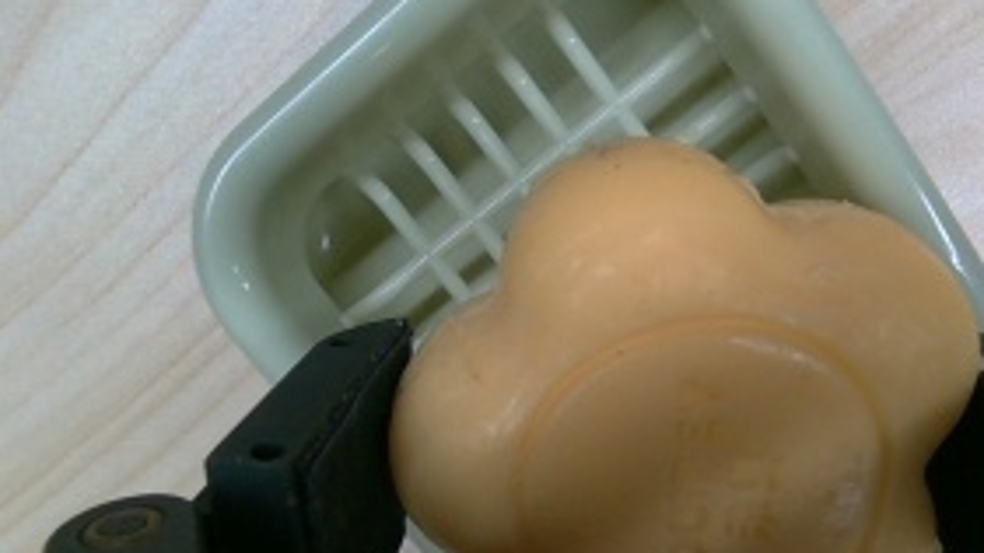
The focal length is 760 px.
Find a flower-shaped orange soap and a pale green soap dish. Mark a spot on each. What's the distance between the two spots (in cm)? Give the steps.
Flower-shaped orange soap: pixel (677, 411), depth ≈ 7.4 cm
Pale green soap dish: pixel (520, 57), depth ≈ 11.1 cm
Offset across the image ≈ 5.4 cm
Depth offset = 11.1 - 7.4 = 3.7 cm
Straight-line distance = √(offset across the image² + depth offset²) = √(5.4² + 3.7²) = 6.5 cm
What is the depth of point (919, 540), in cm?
8.8
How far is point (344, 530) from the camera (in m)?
0.076
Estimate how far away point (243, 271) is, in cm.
10.0
